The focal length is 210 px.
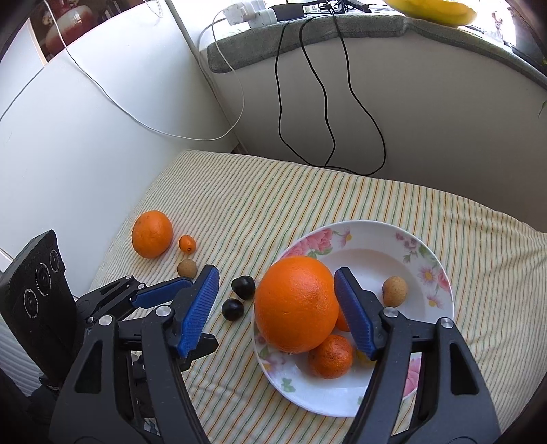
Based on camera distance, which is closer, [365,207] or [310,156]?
[365,207]

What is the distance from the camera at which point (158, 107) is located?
1.193 feet

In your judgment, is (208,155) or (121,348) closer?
(121,348)

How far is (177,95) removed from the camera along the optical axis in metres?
0.391

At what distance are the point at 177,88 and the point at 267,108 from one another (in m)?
0.220

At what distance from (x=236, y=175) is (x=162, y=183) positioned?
7.38 inches

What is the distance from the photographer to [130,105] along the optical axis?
30.8cm

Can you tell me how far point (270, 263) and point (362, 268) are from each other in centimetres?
9.8

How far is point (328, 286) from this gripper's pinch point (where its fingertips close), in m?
0.037

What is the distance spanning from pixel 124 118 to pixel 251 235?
355 mm

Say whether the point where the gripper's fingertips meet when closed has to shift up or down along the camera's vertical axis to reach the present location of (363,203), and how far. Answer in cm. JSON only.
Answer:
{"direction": "up", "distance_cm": 5.1}

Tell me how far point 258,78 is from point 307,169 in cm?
23.8

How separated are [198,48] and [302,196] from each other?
447 millimetres

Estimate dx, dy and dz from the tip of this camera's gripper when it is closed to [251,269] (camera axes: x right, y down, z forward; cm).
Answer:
(-2.7, 2.3, 10.0)

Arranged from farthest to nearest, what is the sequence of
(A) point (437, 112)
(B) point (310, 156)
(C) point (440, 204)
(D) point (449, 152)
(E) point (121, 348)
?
(B) point (310, 156) > (D) point (449, 152) > (A) point (437, 112) > (C) point (440, 204) > (E) point (121, 348)

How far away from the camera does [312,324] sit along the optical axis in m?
0.118

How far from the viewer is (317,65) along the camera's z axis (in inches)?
10.93

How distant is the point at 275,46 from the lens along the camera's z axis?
0.930 ft

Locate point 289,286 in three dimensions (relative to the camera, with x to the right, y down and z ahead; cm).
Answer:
(1.0, 4.5, 13.0)

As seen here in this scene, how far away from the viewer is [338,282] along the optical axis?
103 mm

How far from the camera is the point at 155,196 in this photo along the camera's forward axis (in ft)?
1.226

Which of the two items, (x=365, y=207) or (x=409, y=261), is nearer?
(x=409, y=261)

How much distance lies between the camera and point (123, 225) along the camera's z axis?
1.190ft

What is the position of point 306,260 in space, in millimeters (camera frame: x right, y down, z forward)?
(23, 32, 148)

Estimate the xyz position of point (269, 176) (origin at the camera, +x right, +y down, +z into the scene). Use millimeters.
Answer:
(-7, -57, 299)

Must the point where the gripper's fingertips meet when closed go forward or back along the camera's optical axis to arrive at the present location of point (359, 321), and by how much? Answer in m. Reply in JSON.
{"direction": "back", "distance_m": 0.055}

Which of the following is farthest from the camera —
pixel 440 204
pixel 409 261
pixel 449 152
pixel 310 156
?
pixel 310 156
